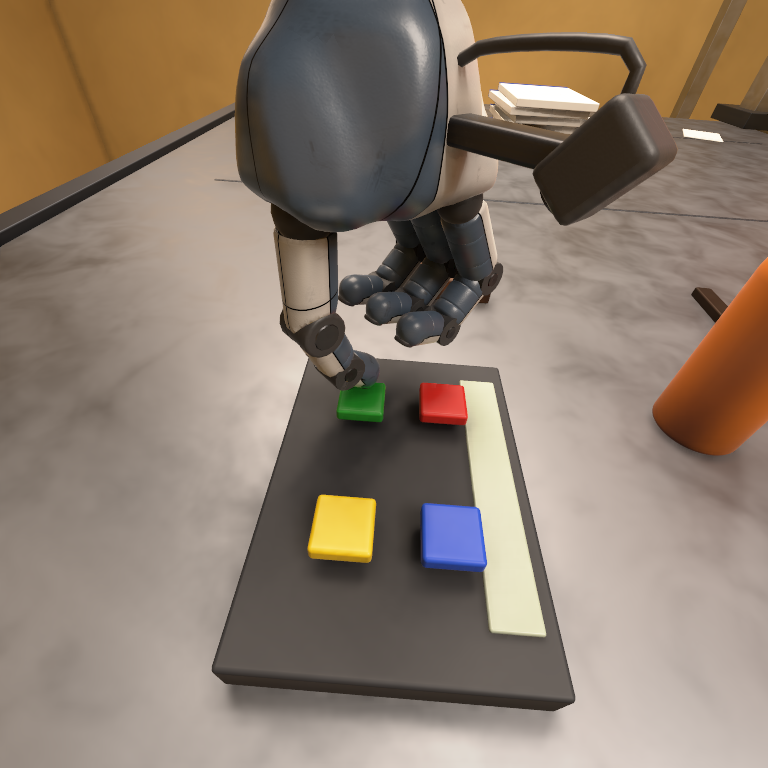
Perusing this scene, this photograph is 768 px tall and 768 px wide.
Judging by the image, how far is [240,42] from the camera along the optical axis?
2.122 meters

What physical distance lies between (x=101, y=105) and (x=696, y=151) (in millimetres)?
3055

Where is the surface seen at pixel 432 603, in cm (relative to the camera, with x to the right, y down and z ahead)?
(1.9, 8.8, 15.7)

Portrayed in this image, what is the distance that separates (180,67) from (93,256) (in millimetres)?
2605

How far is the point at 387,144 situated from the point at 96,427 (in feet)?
0.789

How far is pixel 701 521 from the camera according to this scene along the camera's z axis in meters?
0.216

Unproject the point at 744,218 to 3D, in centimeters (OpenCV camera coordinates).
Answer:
(54.3, -24.9, 58.8)

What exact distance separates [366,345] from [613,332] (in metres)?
0.221

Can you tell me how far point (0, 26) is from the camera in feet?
5.989

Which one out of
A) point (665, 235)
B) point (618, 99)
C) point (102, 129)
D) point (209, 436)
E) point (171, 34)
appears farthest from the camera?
point (102, 129)

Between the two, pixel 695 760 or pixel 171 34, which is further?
pixel 171 34

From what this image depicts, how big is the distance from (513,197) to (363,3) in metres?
0.576

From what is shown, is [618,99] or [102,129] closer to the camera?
[618,99]

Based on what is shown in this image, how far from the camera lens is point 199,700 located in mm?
150

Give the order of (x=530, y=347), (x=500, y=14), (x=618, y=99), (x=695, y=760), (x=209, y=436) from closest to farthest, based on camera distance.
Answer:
(x=618, y=99) → (x=695, y=760) → (x=209, y=436) → (x=530, y=347) → (x=500, y=14)

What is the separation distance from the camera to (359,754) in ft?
0.463

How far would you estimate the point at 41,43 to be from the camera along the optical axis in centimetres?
203.3

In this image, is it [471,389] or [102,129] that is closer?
[471,389]

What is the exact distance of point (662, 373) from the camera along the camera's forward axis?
1.014 ft

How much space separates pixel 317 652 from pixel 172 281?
348 millimetres

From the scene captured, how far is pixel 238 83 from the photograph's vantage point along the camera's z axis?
113mm

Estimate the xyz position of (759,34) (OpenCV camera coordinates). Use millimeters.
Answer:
(1906, -1774, 1983)

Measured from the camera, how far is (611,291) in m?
0.402
